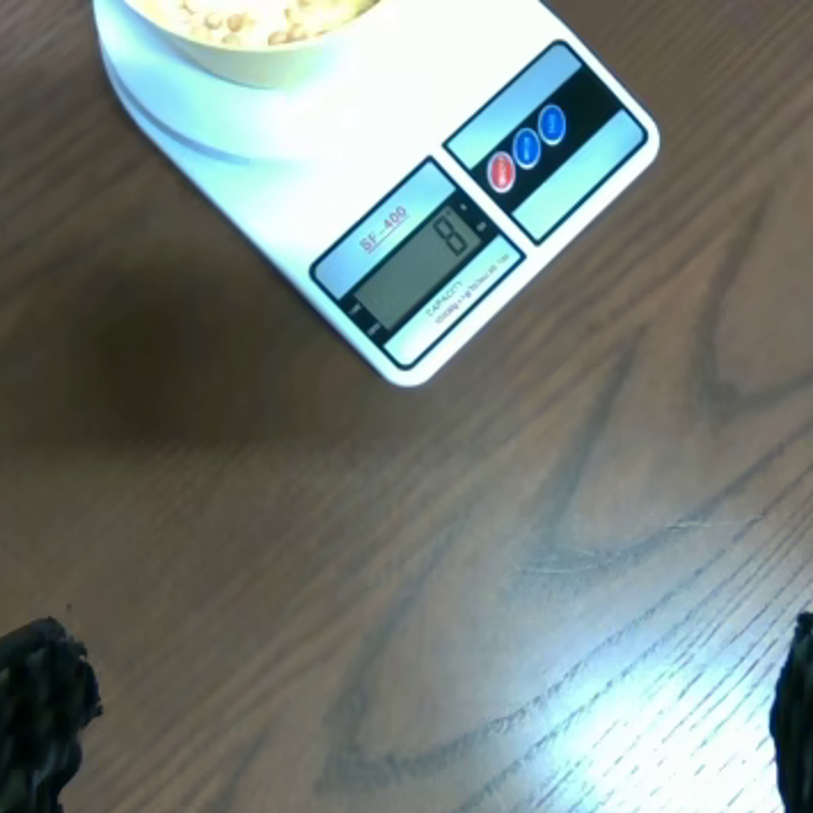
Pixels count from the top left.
fingers to the scale near (456, 230) how far
Report lengths in cm. Leave out the unit. 22.3
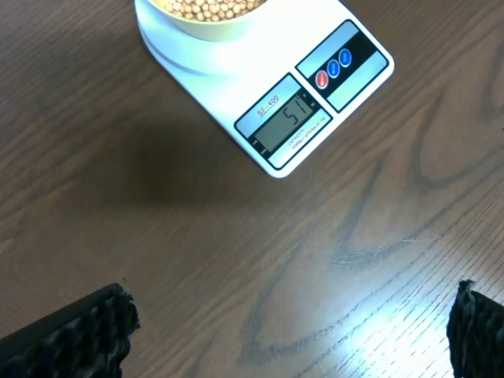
fingers to the scale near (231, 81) how far
Report lengths in cm. Leave out the unit. 23.6
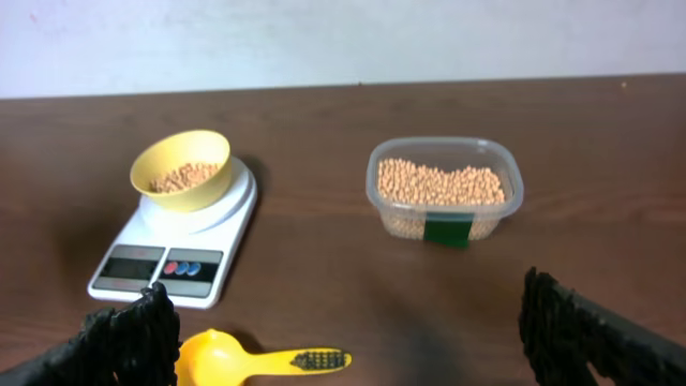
fingers to the scoop near (224, 359) how far
Report lengths in cm. Leave out the unit. 26.3
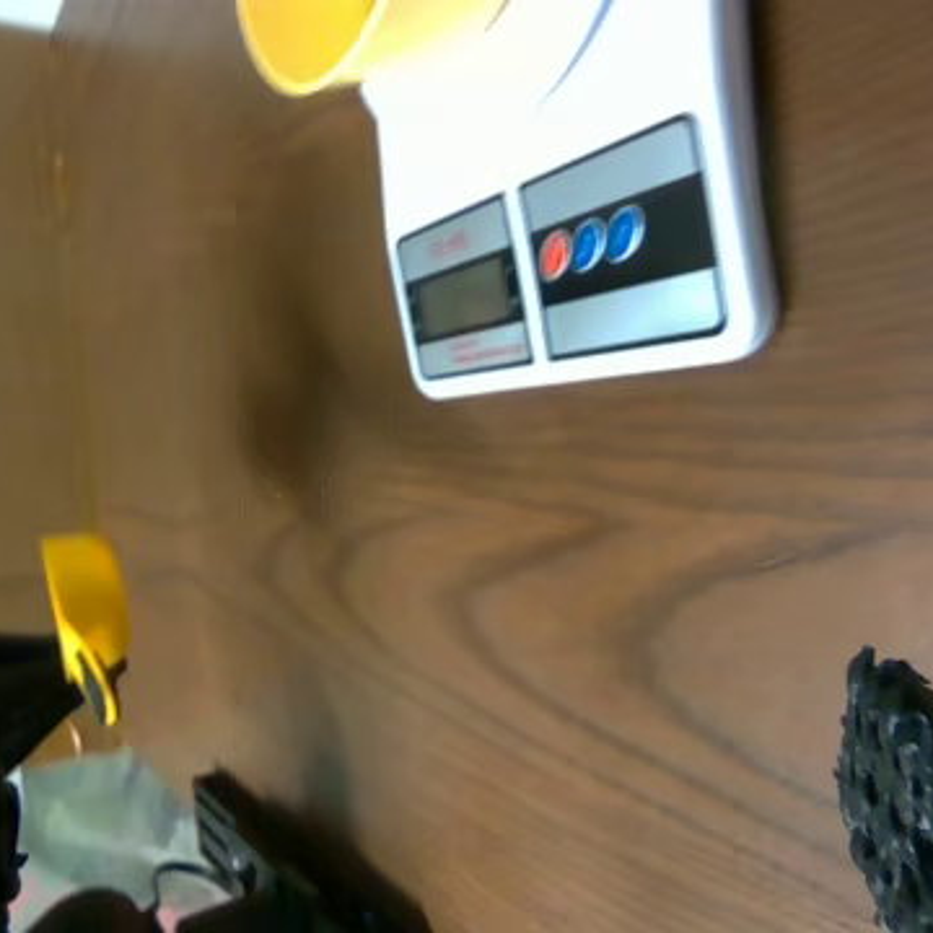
fingers to the scale near (584, 247) how far
Report lengths in cm. Leave out the unit. 18.4
